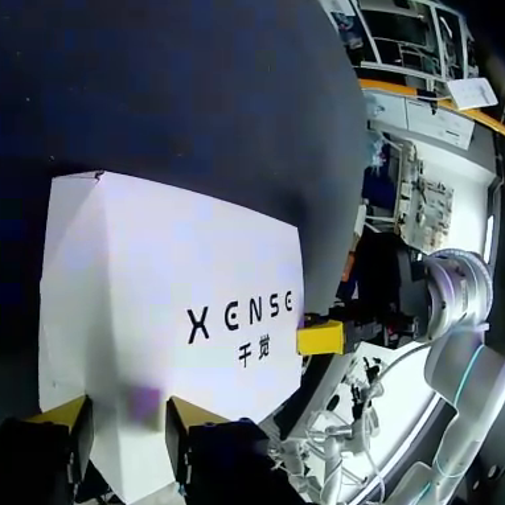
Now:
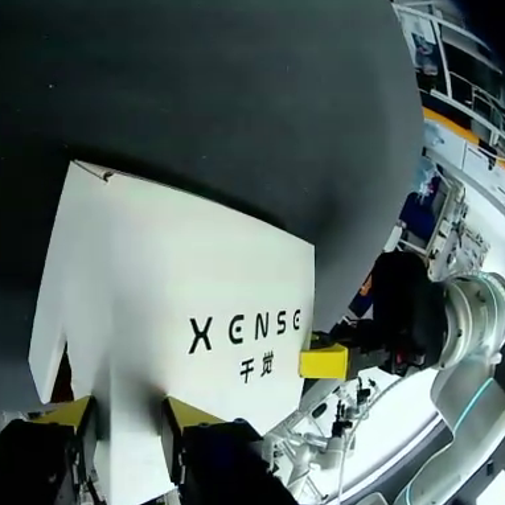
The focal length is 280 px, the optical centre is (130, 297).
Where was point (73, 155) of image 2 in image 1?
[55, 171]
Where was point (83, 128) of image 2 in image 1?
[64, 140]
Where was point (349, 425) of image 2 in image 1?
[368, 404]
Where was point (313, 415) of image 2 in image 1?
[329, 409]
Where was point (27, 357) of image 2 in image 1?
[39, 399]
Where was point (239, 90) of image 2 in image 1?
[197, 90]
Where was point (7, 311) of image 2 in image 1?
[11, 347]
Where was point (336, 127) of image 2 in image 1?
[286, 112]
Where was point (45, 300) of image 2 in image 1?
[53, 321]
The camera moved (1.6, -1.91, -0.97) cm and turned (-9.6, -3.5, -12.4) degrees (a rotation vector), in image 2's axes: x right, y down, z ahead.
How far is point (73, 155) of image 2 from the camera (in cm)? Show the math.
Match in image 1: (55, 171)
Lens distortion: too large to triangulate
Estimated depth ≈ 12.1 cm
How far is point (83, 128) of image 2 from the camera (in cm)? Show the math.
Match in image 1: (64, 140)
Lens distortion: too large to triangulate
Estimated depth ≈ 11.5 cm
